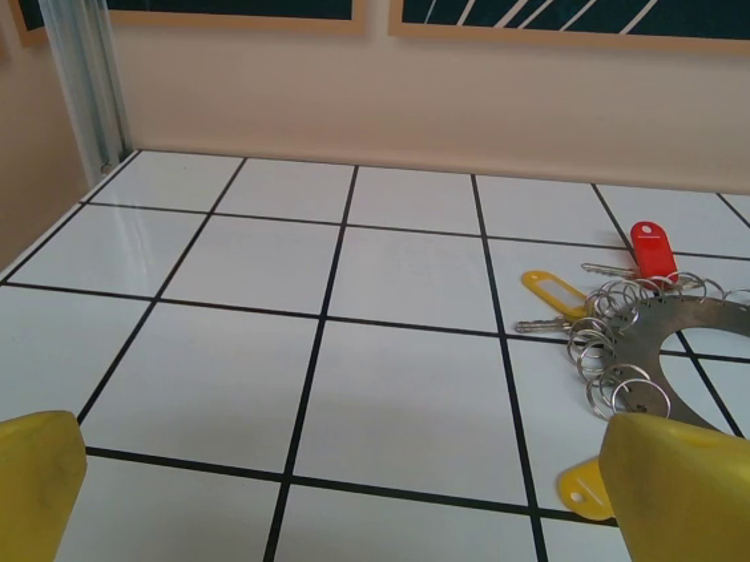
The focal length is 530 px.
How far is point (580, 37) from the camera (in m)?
0.42
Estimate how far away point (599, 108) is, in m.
0.45
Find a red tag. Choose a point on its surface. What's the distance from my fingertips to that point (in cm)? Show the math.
Where the fingertips would meet: pixel (343, 437), depth ≈ 9.4 cm
Red tag: pixel (654, 259), depth ≈ 32.9 cm
Forward = object depth − fingertip depth = 32.9 − 9.4 = 23.5 cm
Right of the fingertips ≈ 20.0 cm
Down from the fingertips ≈ -2.6 cm
Distance = √(forward² + right² + down²) = √(23.5² + 20.0² + (-2.6)²) = 31.0 cm
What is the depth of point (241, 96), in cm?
49.0
